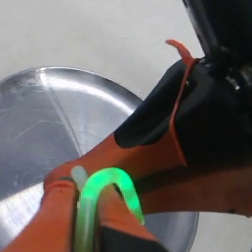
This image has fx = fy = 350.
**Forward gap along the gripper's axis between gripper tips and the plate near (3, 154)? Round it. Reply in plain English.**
The approach depth from the fingertips to the plate near (3, 154) is about 23 centimetres.

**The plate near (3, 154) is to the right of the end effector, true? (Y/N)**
N.

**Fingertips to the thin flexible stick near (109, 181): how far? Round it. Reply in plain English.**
The thin flexible stick near (109, 181) is located 2 centimetres from the end effector's fingertips.

